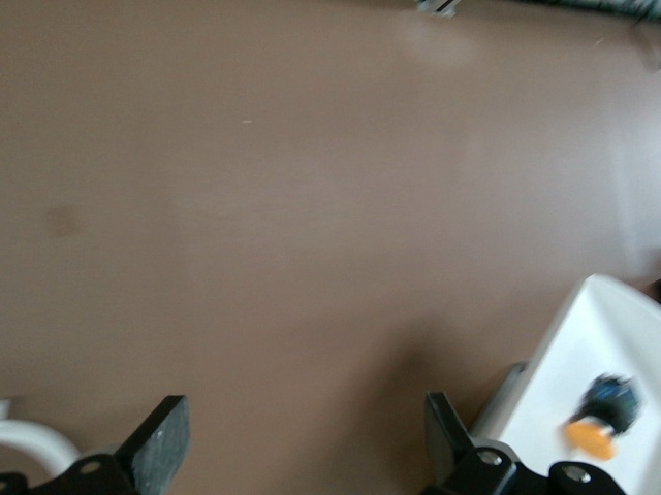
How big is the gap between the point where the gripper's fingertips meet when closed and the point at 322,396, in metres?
0.350

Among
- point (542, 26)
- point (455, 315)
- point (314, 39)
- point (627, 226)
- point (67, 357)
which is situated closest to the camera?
point (67, 357)

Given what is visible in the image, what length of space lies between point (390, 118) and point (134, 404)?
0.470 m

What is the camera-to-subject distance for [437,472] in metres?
0.128

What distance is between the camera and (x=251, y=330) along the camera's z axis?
0.458 meters

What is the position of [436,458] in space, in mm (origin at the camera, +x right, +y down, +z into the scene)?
(34, 68, 130)

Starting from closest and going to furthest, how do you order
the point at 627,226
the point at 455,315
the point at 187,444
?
the point at 187,444 < the point at 455,315 < the point at 627,226

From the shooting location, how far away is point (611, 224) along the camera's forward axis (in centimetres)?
79.6

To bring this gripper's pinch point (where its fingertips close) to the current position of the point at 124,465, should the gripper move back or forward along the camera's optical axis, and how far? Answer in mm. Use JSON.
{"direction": "back", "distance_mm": 53}

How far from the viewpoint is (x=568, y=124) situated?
0.745 metres

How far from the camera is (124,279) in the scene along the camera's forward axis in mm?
401

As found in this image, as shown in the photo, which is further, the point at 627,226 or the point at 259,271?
the point at 627,226

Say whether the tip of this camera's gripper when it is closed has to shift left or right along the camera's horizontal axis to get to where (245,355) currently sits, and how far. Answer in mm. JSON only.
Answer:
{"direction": "left", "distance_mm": 90}

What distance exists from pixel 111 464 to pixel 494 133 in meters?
0.682

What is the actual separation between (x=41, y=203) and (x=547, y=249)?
2.398ft

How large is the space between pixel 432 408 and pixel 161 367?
14.00 inches

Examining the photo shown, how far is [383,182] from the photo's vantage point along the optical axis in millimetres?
550

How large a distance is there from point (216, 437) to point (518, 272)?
1.710 ft

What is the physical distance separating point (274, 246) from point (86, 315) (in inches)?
8.00

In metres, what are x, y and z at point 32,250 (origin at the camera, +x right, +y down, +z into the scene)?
(-0.279, -0.002, 0.367)

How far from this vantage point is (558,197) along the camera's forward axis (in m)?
0.721

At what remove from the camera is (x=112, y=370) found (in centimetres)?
39.2

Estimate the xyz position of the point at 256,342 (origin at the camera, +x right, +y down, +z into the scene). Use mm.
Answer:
(-89, 105, 460)

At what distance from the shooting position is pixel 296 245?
48.8 cm

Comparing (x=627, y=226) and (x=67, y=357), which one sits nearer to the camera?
(x=67, y=357)

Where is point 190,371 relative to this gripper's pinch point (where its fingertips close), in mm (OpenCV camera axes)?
(-143, 66, 261)

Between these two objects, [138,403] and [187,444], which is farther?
[138,403]
